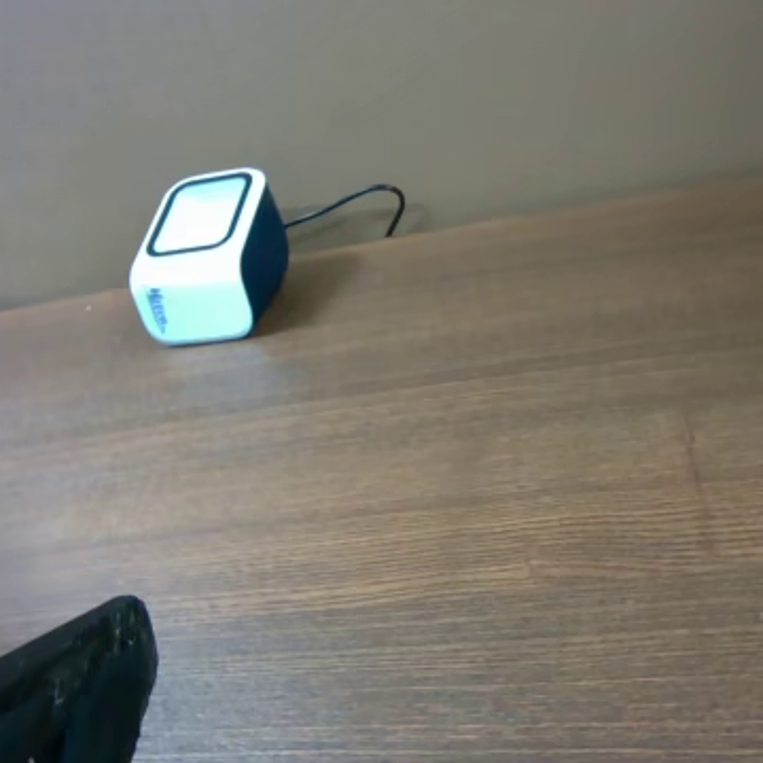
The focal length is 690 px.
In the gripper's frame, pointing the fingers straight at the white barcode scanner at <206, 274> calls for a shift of 196 millimetres left and 60 millimetres down.
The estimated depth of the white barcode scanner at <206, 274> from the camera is 475 millimetres.
